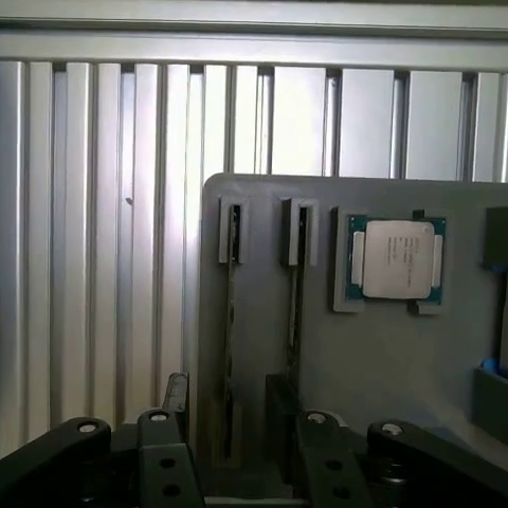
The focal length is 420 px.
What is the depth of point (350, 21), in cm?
23.4
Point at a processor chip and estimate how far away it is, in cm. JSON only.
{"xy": [399, 246], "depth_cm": 22.2}
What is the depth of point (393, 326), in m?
0.238
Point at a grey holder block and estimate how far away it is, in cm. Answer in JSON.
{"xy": [503, 404], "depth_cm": 21.6}
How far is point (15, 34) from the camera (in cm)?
23.8
